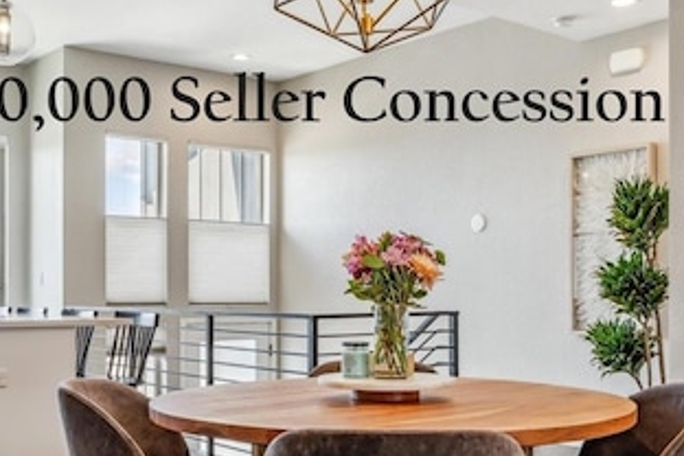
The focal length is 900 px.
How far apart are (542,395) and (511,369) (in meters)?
4.18

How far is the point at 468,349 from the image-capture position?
672 centimetres

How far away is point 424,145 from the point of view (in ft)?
23.6

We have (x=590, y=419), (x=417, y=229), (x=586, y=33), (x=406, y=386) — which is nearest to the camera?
(x=590, y=419)

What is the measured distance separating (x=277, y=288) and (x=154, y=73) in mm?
2228

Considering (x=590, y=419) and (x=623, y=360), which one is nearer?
(x=590, y=419)

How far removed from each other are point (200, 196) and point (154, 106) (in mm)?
886

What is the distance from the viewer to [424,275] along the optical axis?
7.47 ft

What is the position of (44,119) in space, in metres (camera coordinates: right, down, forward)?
(-2.45, -0.89, 7.48)

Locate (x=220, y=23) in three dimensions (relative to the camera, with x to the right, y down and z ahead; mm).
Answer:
(-893, -1485, 6751)

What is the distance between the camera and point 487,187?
670cm

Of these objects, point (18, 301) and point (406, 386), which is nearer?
point (406, 386)

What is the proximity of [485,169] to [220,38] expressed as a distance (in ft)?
7.51

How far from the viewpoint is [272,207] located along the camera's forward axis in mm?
8530

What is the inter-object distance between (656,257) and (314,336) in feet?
7.07

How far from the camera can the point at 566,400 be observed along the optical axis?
2.23m

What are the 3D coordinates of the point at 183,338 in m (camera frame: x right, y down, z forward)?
(-1.39, 0.97, 7.77)

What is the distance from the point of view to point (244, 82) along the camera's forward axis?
835 cm

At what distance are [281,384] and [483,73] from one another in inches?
184

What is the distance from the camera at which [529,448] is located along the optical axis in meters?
1.93

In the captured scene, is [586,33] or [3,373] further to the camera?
[586,33]

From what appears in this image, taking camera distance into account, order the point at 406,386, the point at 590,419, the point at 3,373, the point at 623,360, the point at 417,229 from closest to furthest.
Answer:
1. the point at 590,419
2. the point at 406,386
3. the point at 3,373
4. the point at 623,360
5. the point at 417,229

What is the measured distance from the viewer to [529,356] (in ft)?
20.7
